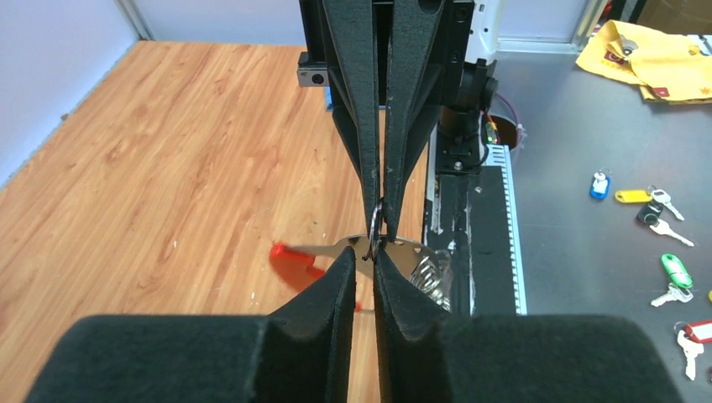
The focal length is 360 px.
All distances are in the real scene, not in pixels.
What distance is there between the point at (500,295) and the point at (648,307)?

0.175 m.

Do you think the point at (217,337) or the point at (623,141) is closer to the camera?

The point at (217,337).

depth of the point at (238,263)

0.501 m.

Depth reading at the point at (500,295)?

0.452 m.

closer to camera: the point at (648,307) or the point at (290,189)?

The point at (648,307).

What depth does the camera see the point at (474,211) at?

0.526 m.

